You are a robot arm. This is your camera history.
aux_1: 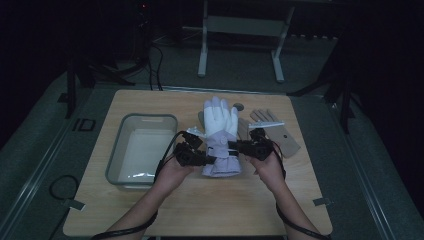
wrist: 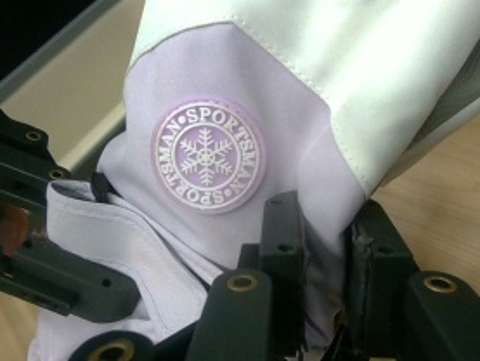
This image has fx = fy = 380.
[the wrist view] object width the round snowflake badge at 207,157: 1 in
